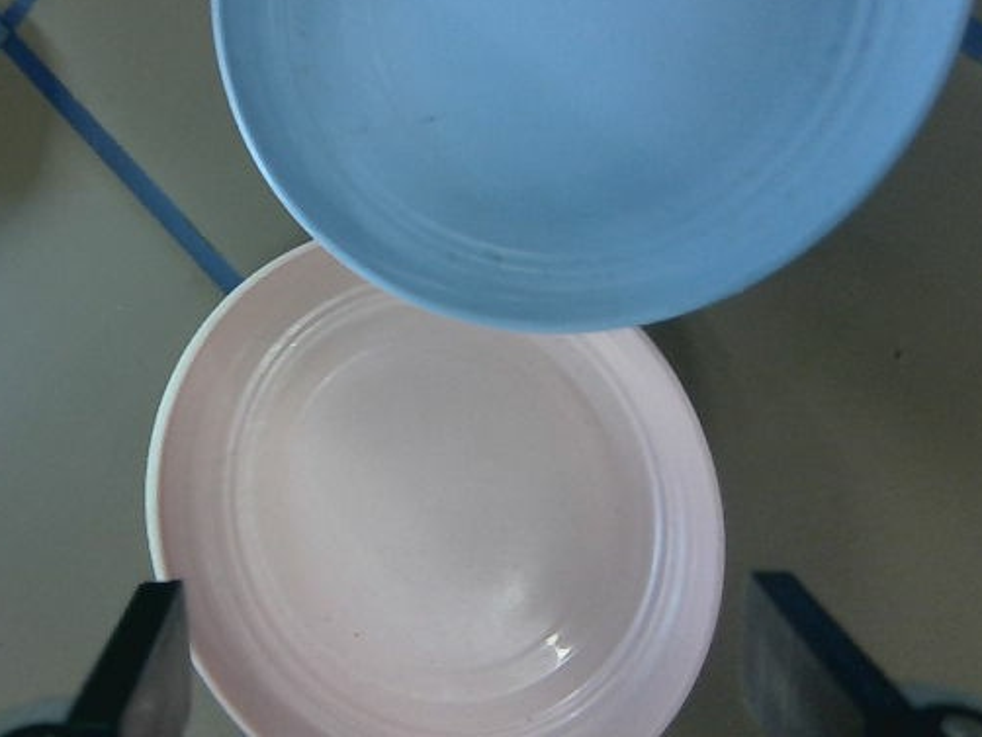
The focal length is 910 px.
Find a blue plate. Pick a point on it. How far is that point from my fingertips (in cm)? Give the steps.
Where the fingertips would meet: pixel (459, 596), depth ≈ 16.0 cm
Blue plate: pixel (568, 61), depth ≈ 25.1 cm
Forward = object depth - fingertip depth = 25.1 - 16.0 = 9.1 cm
Right of the fingertips ≈ 3.7 cm
Down from the fingertips ≈ -11.6 cm
Total distance = sqrt(forward^2 + right^2 + down^2) = sqrt(9.1^2 + 3.7^2 + (-11.6)^2) = 15.2 cm
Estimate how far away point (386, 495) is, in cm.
33.7
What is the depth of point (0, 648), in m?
0.385
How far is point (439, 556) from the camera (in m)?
0.330
